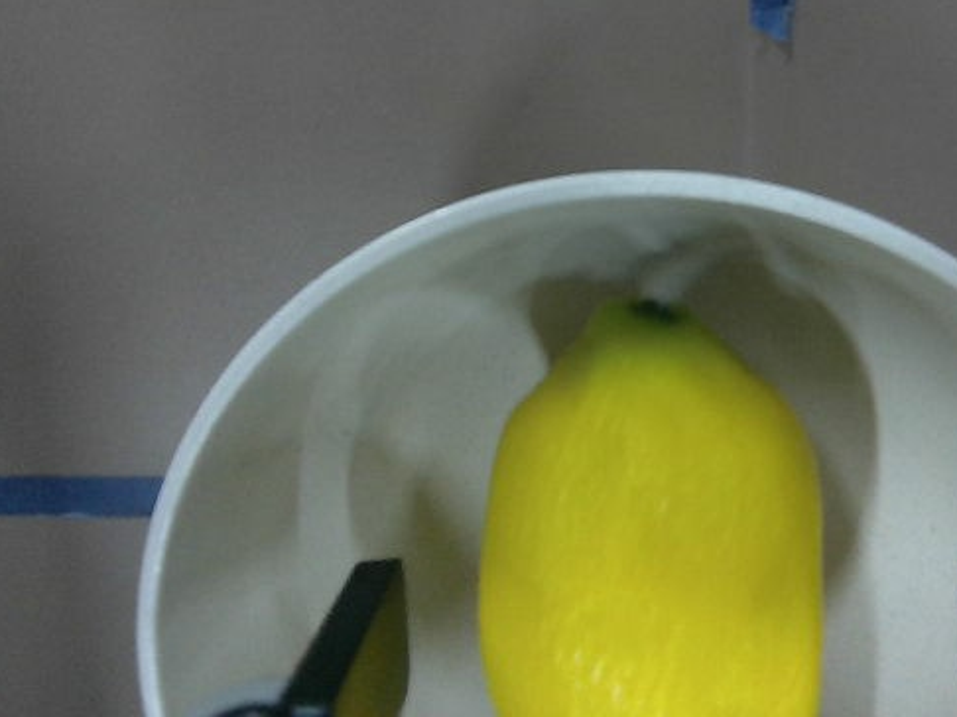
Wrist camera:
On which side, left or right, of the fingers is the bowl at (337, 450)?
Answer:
left
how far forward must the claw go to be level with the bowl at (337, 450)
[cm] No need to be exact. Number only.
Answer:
2
